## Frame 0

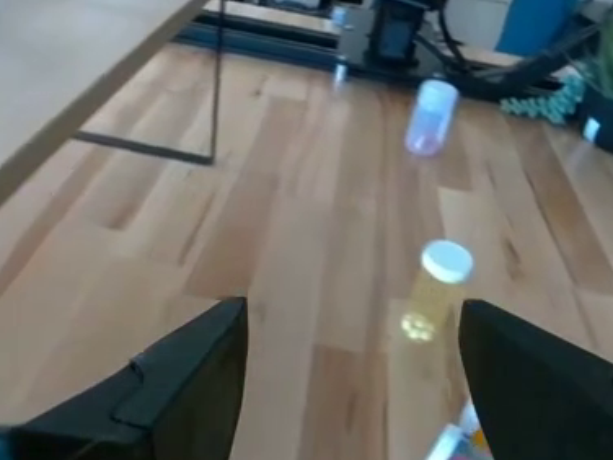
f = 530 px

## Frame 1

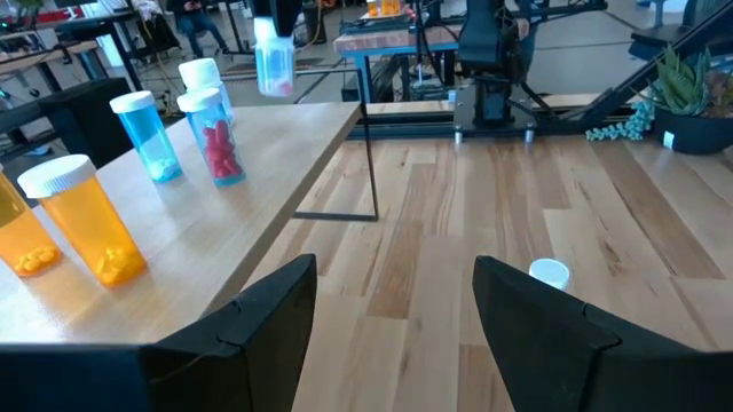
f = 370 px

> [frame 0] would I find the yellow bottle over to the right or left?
right
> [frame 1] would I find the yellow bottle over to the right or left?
left
